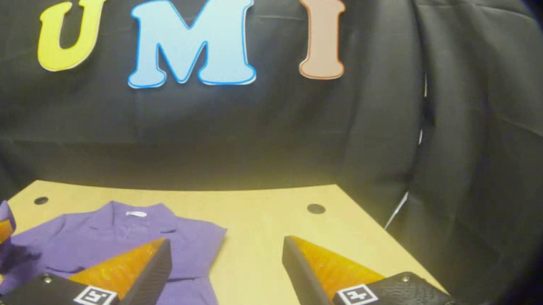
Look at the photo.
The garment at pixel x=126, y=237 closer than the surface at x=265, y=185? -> Yes.
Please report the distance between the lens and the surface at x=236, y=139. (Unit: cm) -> 61.0 cm.
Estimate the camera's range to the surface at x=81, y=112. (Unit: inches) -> 19.0 in.
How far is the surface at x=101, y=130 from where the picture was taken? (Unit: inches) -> 20.3 in.
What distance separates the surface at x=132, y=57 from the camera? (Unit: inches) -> 18.6 in.
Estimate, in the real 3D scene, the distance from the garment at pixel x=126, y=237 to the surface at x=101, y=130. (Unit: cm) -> 35.6 cm.
